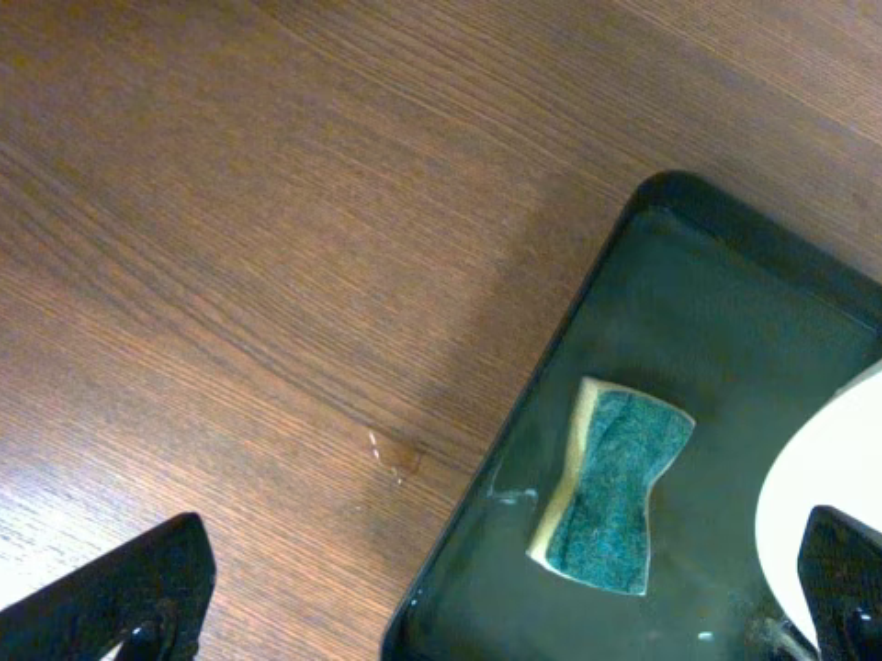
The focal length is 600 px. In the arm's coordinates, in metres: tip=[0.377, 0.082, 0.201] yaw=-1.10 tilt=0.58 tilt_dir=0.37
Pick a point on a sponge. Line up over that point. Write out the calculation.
Sponge: at (629, 434)
Going straight down, the gripper lands at: (482, 448)
Error right in the picture: about 0.067 m
Error up in the picture: about 0.008 m
Picture right, in the arm's axes = (cos(yaw), sin(yaw)) = (cos(-1.10), sin(-1.10)) = (0.454, -0.891)
Picture up, in the arm's axes = (-sin(yaw), cos(yaw)) = (0.891, 0.454)
Move = error right * picture right + error up * picture up = 0.067 * (0.454, -0.891) + 0.008 * (0.891, 0.454) = (0.038, -0.056) m
Target = tip + move = (0.377, 0.082) + (0.038, -0.056) = (0.415, 0.026) m
Length of the move = sqrt(0.038^2 + (-0.056)^2) = 0.068 m
Already lined up (within 0.02 m)? 0.068 >= 0.02, so no
